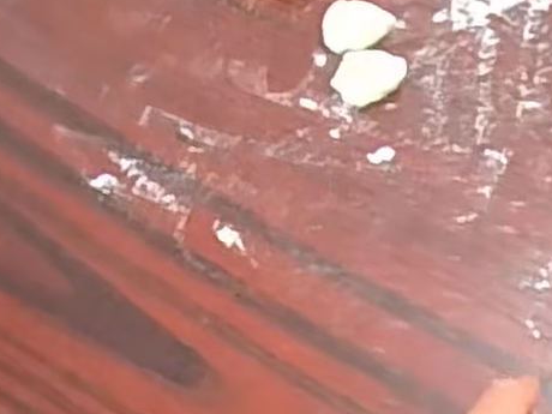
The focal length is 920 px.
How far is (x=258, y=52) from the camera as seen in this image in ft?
1.244

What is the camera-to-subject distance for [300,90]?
1.201 ft

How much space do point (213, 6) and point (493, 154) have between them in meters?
0.141

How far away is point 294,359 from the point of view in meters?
0.309

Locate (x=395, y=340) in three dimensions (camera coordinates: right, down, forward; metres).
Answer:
(0.040, 0.044, 0.307)

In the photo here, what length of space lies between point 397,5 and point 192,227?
0.426 ft

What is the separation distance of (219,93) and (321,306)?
0.103m

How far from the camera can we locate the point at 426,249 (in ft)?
1.053

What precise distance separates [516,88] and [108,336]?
0.177 metres

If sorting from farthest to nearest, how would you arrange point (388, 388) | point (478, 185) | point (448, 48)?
point (448, 48) > point (478, 185) > point (388, 388)

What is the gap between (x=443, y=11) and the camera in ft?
1.236

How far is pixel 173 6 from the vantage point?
1.311 feet

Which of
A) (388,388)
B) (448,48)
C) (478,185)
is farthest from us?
(448,48)

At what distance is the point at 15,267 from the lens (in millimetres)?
344

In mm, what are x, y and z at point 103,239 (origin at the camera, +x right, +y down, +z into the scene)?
(-62, 11, 345)

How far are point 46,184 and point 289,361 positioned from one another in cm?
12.0

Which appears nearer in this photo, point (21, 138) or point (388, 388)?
point (388, 388)

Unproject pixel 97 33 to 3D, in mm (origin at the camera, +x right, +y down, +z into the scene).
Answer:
(-75, -74, 398)

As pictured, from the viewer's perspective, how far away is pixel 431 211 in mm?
327

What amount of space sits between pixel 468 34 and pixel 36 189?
0.590 ft

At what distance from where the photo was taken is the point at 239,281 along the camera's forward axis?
1.067 ft

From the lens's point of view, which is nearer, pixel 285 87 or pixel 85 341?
pixel 85 341
